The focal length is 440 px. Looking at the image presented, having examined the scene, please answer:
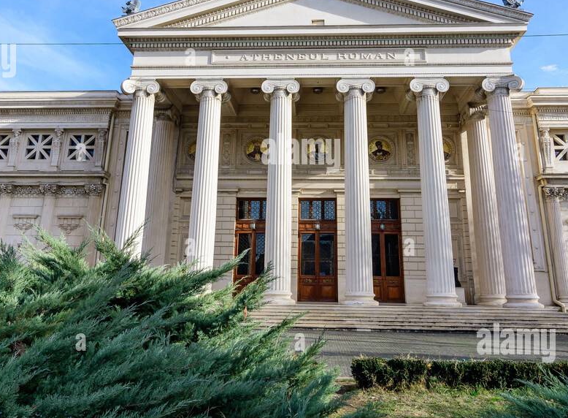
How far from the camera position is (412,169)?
2093 cm

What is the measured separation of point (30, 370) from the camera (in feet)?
9.19

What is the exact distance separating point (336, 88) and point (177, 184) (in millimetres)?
9053

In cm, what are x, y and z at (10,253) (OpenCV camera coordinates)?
(-262, 42, 436)

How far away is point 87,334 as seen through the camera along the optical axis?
3.51 m

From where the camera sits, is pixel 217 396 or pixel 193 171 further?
pixel 193 171

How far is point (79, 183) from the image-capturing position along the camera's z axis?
73.6ft

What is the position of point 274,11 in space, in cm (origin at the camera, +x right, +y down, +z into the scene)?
(-38, -852, 1855)

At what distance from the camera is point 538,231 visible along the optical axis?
64.8 ft

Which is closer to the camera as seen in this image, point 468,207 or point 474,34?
point 474,34

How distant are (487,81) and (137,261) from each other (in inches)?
638

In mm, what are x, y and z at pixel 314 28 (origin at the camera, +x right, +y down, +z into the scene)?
(1248, -7345, 17532)

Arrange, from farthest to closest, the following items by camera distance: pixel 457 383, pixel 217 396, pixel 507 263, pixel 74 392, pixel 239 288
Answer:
pixel 239 288, pixel 507 263, pixel 457 383, pixel 217 396, pixel 74 392

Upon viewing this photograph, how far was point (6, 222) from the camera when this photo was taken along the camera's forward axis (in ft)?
73.6

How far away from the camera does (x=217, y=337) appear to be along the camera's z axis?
5027mm

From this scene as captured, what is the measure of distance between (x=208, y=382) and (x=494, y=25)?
18305 millimetres

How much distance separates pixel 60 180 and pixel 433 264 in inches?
716

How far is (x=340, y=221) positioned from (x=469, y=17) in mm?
10239

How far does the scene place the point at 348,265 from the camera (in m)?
15.9

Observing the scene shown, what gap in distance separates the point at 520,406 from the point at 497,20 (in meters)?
17.3

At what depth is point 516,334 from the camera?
13.4 metres

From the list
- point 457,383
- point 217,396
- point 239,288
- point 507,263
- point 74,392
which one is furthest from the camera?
point 239,288

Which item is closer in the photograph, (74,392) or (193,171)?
(74,392)
